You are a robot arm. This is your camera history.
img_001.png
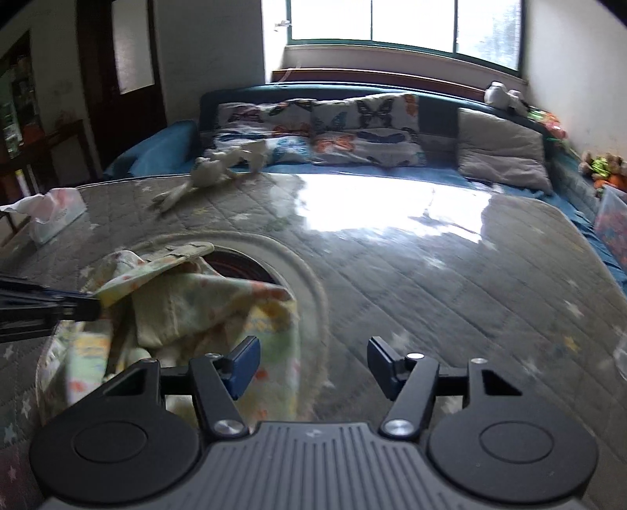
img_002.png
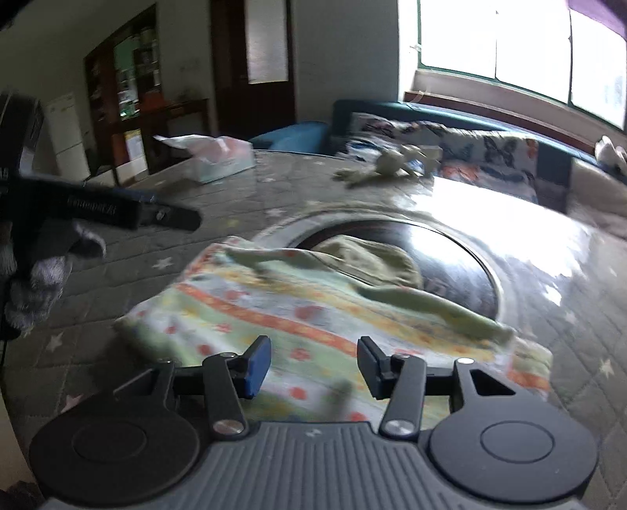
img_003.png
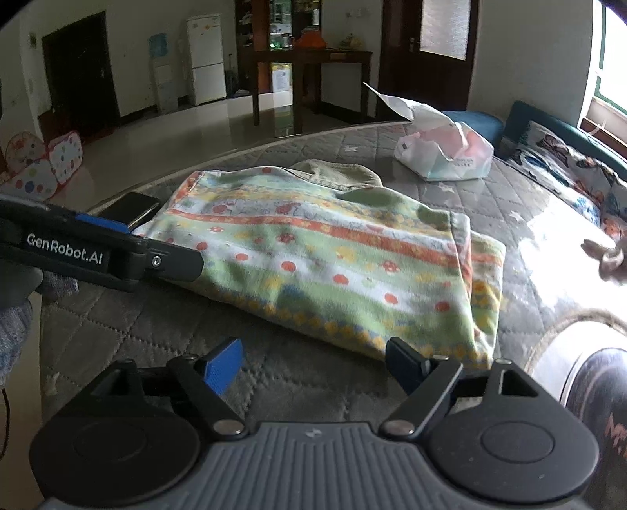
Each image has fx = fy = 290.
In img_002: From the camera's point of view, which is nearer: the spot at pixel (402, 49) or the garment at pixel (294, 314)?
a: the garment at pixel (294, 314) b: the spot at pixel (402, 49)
a
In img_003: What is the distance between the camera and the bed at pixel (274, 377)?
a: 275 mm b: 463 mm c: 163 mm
c
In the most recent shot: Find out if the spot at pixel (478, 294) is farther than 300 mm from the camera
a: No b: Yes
a
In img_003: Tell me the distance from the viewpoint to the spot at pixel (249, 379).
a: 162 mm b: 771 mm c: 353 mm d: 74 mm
a
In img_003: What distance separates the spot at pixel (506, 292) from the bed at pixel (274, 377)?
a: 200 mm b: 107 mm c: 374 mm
a
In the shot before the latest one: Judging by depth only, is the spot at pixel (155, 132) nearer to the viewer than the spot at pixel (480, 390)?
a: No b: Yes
a
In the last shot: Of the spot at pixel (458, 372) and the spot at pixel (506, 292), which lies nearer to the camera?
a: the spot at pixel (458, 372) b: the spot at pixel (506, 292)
a
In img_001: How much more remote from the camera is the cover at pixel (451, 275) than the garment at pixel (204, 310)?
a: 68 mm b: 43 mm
a
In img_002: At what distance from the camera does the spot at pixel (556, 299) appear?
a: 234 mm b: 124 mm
a
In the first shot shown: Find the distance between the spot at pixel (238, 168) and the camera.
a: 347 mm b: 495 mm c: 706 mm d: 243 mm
b
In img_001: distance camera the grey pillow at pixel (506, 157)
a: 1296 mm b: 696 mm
a
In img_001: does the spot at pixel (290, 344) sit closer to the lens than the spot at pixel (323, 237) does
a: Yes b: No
a
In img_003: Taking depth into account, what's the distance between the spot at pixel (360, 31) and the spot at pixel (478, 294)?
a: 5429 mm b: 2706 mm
b
